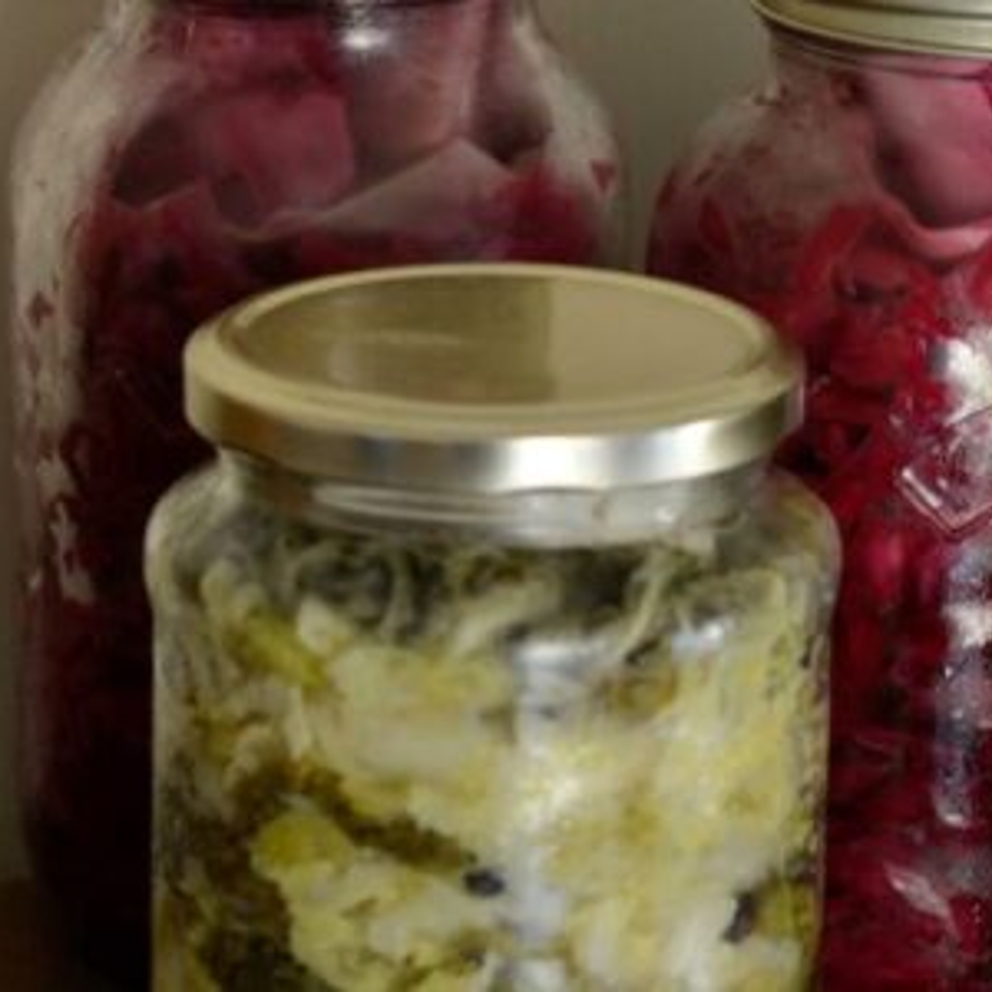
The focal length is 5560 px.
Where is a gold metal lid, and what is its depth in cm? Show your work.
Position in the image: (494, 378)
Endpoints: (190, 378), (798, 385)
Apparent size = √((798 - 190)² + (385 - 378)²) = 608 px
Real size ≈ 8.3 cm
Distance from the camera = focal length · real size / apparent size = 5560 · 8.3 / 608 = 75.9 cm
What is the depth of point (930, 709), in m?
0.860
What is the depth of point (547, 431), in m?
0.737
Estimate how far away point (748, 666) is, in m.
0.771
